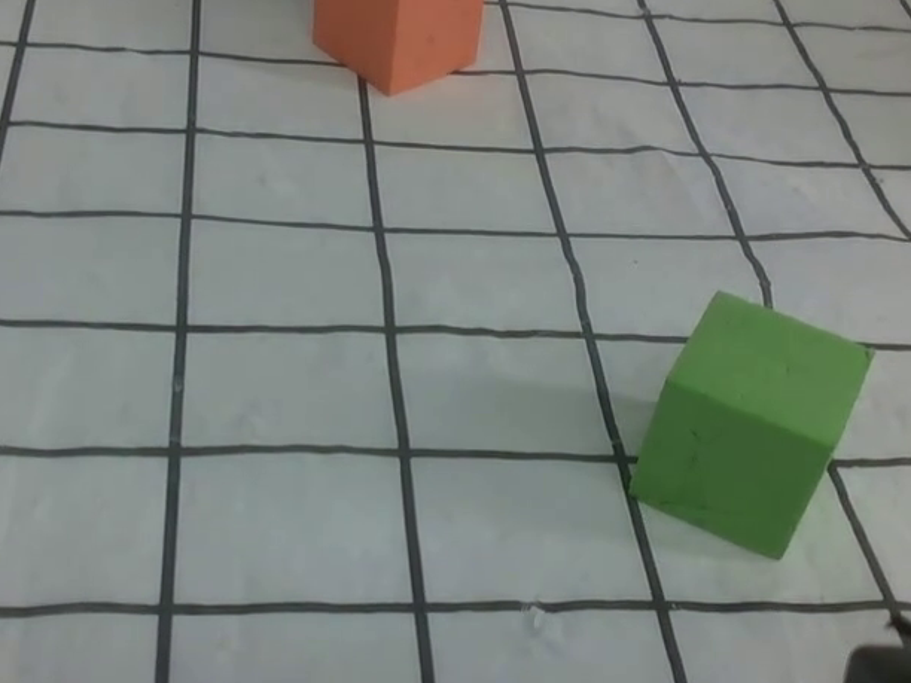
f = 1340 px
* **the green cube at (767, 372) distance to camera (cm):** 27
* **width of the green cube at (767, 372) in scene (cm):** 3
